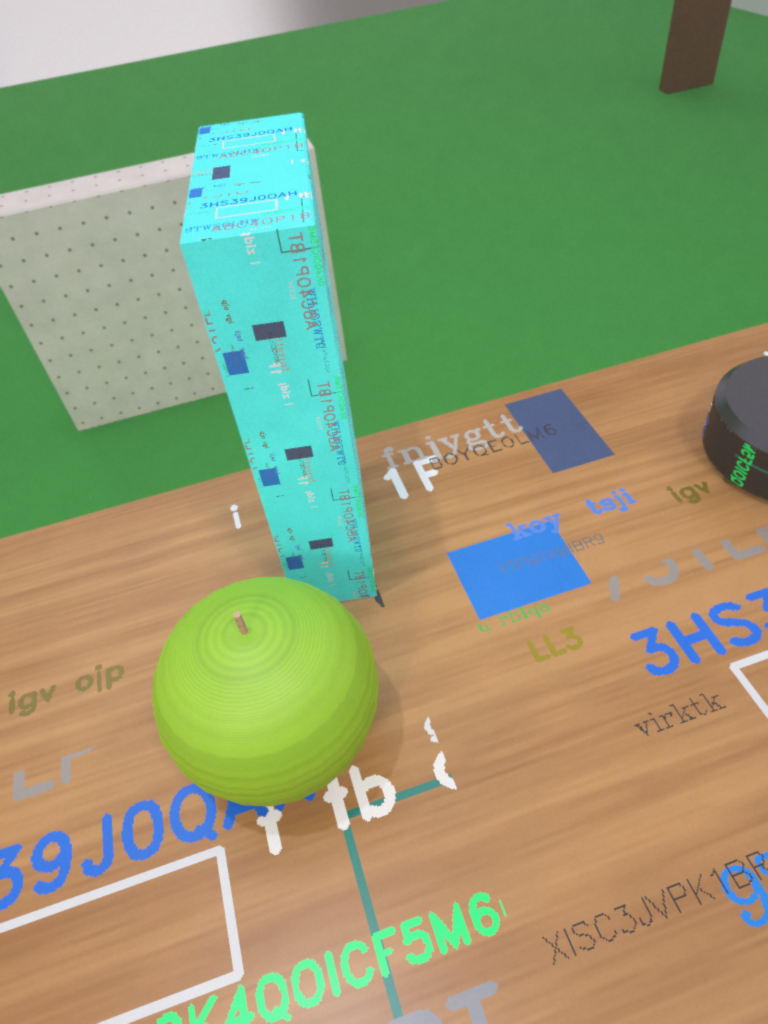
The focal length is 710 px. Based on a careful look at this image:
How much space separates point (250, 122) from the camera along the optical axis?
0.846ft

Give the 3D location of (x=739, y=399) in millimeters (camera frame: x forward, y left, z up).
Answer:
(351, -175, 55)

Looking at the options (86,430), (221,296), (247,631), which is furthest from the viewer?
(86,430)

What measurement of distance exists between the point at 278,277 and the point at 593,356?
1.645 meters

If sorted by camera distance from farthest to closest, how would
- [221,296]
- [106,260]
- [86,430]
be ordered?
[86,430]
[106,260]
[221,296]

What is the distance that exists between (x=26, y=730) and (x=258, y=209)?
0.235 m

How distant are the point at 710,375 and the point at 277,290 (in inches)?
11.95

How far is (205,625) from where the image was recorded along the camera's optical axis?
243 mm

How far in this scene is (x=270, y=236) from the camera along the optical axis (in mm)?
202

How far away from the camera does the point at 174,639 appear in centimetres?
24.8

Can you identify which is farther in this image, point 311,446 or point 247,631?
point 311,446

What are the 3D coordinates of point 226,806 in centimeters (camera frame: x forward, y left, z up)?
(27.5, 6.1, -11.3)

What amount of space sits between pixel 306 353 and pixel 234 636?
0.096 m

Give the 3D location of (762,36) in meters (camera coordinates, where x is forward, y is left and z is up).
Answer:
(3.156, -1.672, 2.100)

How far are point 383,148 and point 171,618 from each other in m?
2.762

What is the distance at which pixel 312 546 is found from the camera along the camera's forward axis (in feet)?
0.992

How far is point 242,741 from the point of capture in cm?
22.5

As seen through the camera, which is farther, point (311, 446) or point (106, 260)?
point (106, 260)

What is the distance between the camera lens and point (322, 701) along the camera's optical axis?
9.13 inches

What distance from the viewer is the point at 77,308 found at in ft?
4.950

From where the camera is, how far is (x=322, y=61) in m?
3.482

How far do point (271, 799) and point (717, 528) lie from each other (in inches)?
9.46
